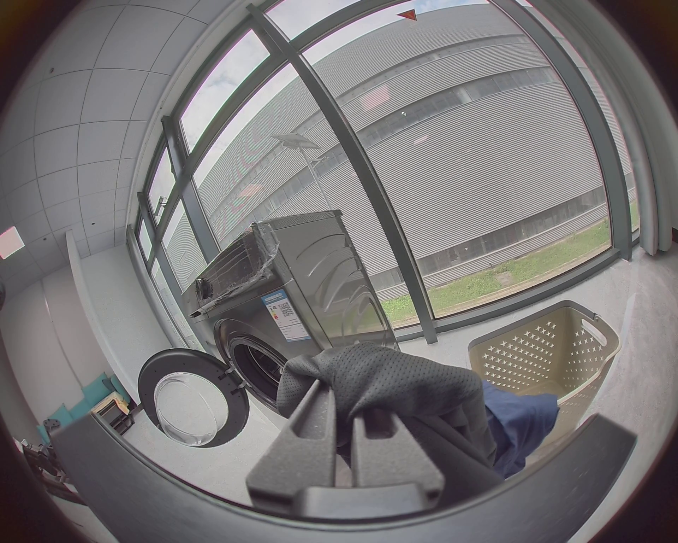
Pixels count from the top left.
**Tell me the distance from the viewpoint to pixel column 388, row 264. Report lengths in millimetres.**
approximately 1026 mm

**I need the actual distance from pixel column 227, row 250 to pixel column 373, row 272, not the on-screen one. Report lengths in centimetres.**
approximately 85.4 cm

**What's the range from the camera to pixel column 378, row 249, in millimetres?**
approximately 1018 mm

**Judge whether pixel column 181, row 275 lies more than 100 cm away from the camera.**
yes

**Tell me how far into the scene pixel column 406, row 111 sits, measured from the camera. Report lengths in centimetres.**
approximately 72.7 cm

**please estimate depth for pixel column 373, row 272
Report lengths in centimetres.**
approximately 107.9 cm

